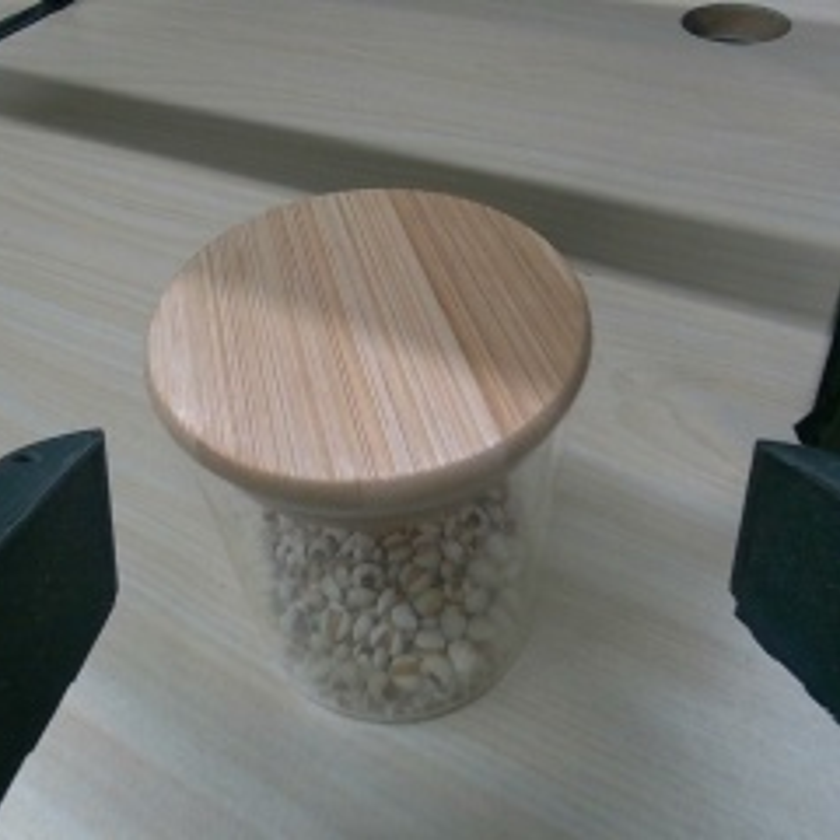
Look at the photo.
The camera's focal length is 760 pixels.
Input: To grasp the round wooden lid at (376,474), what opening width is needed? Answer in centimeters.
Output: 6.4 centimeters.
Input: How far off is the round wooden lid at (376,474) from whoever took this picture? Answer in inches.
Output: 3.7 inches.
